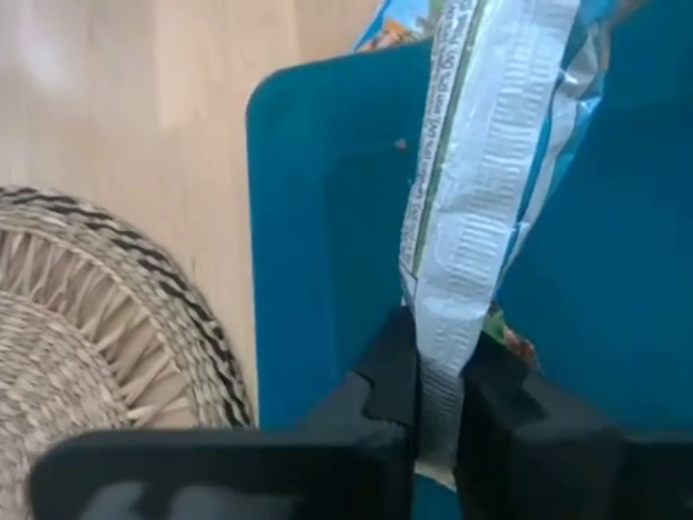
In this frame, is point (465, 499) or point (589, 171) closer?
point (465, 499)

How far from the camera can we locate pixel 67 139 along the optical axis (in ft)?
0.993

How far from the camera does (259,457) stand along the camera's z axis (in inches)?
1.36

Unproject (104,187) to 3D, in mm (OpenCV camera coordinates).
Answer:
(-144, -44, 287)

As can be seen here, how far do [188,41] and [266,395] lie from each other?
0.234 meters

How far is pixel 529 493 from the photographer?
0.171ft

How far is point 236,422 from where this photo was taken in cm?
23.2

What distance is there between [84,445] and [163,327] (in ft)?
0.755

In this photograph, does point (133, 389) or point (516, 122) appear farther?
point (133, 389)

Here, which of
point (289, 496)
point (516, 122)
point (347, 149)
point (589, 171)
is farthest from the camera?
point (347, 149)

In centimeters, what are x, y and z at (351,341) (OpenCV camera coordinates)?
(0.3, 4.0, 22.8)

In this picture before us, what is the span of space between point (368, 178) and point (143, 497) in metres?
0.215

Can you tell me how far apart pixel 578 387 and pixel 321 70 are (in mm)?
172

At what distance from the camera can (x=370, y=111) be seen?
21.2cm

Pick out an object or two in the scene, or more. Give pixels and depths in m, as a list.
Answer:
- blue tray (666,289): 0.194 m

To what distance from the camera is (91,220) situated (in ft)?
0.915

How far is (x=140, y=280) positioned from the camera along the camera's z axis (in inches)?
10.28

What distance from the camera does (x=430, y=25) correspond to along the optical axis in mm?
229
